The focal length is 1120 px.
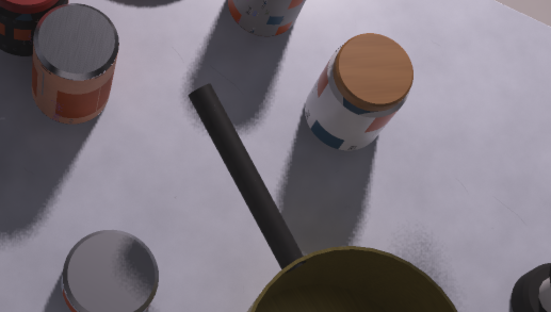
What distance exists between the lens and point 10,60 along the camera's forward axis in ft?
3.50

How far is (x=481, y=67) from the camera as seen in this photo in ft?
3.87

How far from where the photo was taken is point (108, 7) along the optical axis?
43.71 inches

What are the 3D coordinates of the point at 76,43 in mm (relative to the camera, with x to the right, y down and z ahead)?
(-173, -98, 969)

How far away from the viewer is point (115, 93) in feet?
3.54

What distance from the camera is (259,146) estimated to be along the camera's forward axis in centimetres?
109.3

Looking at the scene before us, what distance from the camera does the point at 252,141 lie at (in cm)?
109.4

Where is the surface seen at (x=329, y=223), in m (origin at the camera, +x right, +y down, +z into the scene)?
(0.052, 0.065, 1.081)

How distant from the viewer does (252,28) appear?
1.12 metres

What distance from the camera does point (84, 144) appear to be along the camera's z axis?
1.05 metres

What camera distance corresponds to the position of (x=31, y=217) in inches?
40.10
